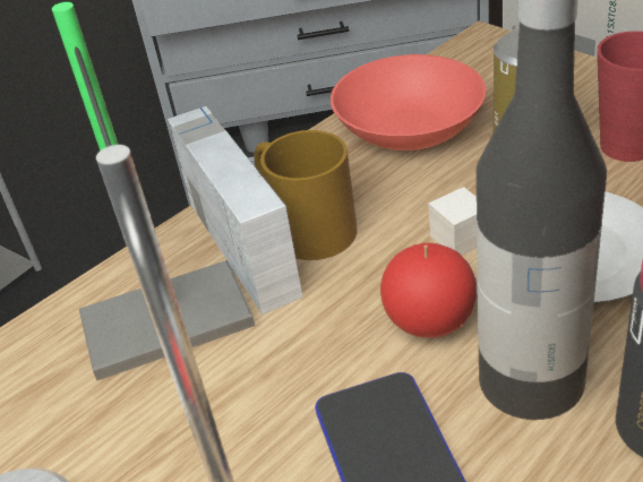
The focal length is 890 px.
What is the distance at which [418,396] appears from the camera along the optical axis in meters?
0.626

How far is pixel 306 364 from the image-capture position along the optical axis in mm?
674

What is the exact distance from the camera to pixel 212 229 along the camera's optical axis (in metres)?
0.788

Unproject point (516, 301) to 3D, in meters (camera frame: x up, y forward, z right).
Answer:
(-0.037, 0.541, 0.120)

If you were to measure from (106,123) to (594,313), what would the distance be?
386 millimetres

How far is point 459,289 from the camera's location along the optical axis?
64.0 cm

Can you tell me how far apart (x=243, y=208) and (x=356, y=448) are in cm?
19.7

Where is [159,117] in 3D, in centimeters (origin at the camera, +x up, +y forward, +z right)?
(33.6, 242.9, -43.9)

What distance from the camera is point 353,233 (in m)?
0.775

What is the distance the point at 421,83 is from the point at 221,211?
320mm

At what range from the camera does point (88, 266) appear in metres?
1.975

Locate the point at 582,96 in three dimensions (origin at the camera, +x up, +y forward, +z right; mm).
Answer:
(150, 911, 271)

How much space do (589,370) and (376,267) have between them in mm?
199

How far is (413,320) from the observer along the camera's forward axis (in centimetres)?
64.5

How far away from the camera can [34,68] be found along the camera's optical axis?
273.6cm

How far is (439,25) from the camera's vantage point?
5.821 ft
